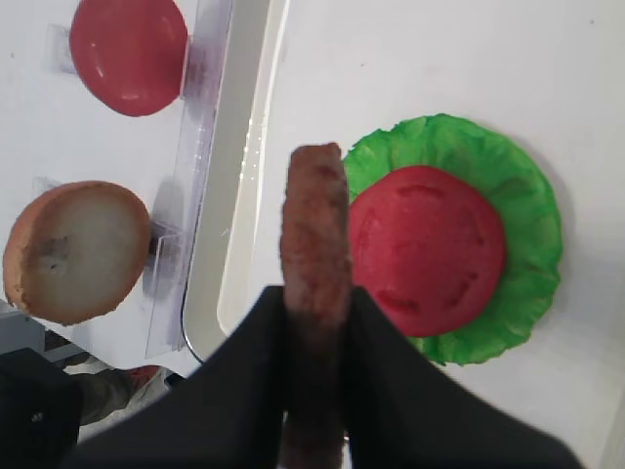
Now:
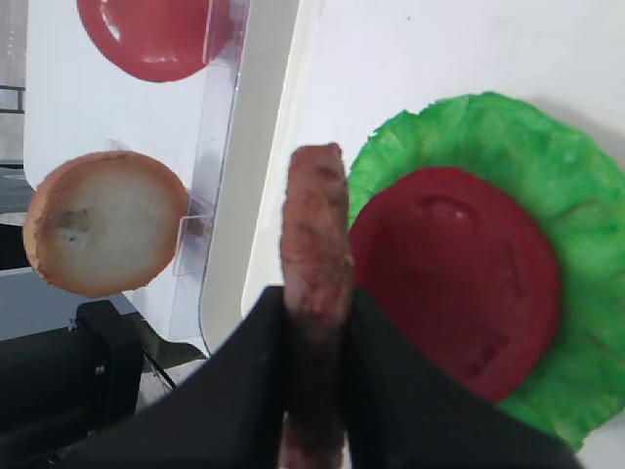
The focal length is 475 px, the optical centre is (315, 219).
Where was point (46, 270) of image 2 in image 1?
[29, 299]
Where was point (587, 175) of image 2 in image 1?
[510, 162]
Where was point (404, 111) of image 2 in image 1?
[379, 130]
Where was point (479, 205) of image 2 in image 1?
[445, 188]
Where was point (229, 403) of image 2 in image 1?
on the gripper
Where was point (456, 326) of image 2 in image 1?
[437, 275]
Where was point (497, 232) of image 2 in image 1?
[459, 204]
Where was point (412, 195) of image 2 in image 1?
[393, 188]
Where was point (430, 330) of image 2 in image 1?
[417, 282]
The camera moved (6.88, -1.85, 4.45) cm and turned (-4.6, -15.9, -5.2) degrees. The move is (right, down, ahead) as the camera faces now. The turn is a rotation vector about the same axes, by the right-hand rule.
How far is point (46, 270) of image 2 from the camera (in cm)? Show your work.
In image 1: (29, 299)
Lens distortion: small
Without the rotation = (29, 299) rotated by (4.6, 15.9, 5.2) degrees = (184, 236)
Disparity in x = 184 - 46 = 138 px
Pixels from centre = 184 - 315 = -131 px
Depth = (focal length * move right - pixels from centre * move ahead) / disparity = (475 * 6.88 - (-131) * 4.45) / 138 = (3268 - (-582.95)) / 138 = 3850.95 / 138 = 27.9 cm
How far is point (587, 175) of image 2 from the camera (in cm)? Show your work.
In image 1: (510, 162)
Lens distortion: small
Without the rotation = (510, 162) rotated by (4.6, 15.9, 5.2) degrees = (701, 137)
Disparity in x = 701 - 587 = 114 px
Pixels from centre = 701 - 315 = 386 px
Depth = (focal length * move right - pixels from centre * move ahead) / disparity = (475 * 6.88 - 386 * 4.45) / 114 = (3268 - 1717.7) / 114 = 1550.3 / 114 = 13.6 cm
